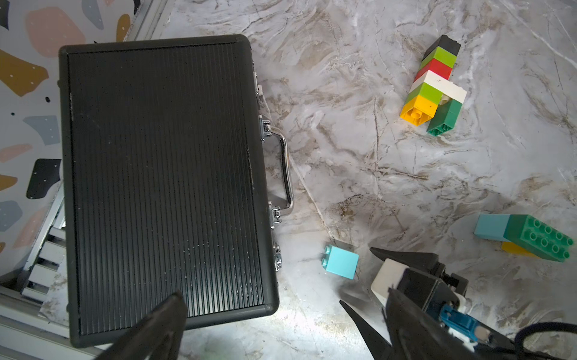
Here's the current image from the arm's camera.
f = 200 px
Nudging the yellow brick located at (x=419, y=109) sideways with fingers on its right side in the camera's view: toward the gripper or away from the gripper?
Toward the gripper

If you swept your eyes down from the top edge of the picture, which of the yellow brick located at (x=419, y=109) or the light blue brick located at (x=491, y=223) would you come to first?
The yellow brick

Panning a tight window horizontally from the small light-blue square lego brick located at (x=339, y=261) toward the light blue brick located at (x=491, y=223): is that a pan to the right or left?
Right

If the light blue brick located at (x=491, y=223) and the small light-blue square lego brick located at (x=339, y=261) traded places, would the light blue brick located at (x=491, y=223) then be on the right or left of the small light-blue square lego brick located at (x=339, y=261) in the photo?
Left

